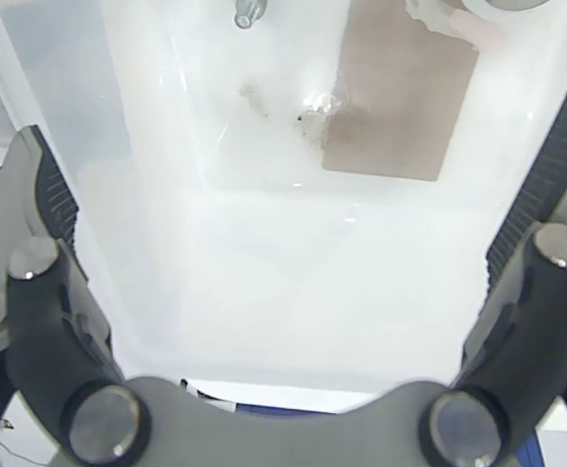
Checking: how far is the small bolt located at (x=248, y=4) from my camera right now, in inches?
The small bolt located at (x=248, y=4) sits about 7.2 in away.
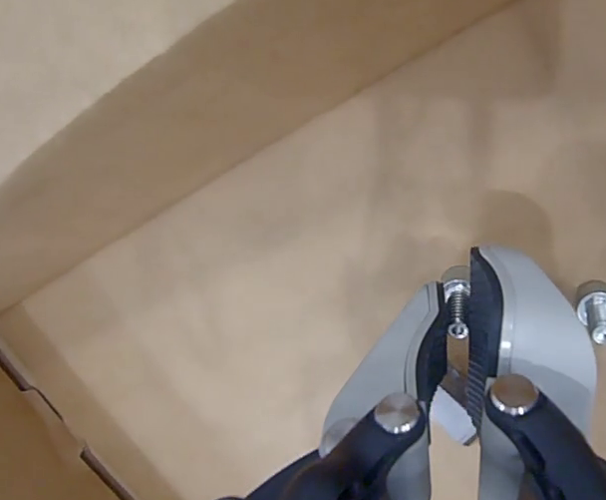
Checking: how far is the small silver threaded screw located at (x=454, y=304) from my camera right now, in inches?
The small silver threaded screw located at (x=454, y=304) sits about 4.7 in away.
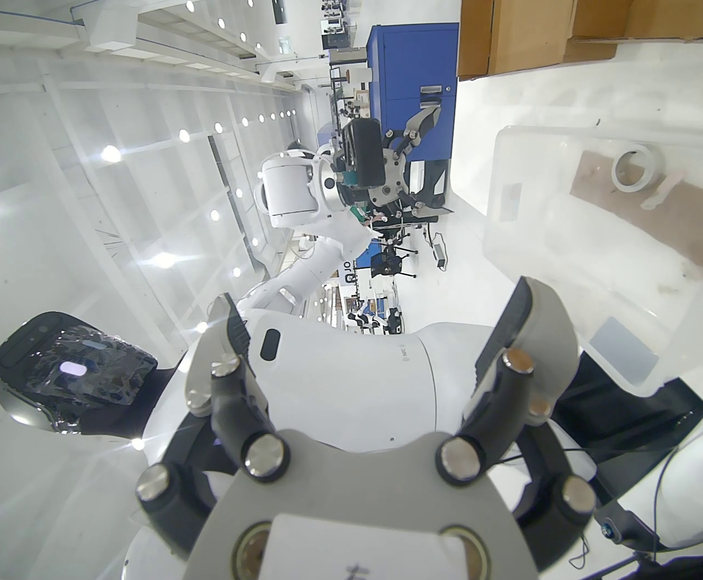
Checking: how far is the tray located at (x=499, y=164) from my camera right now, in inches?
The tray located at (x=499, y=164) sits about 14.4 in away.
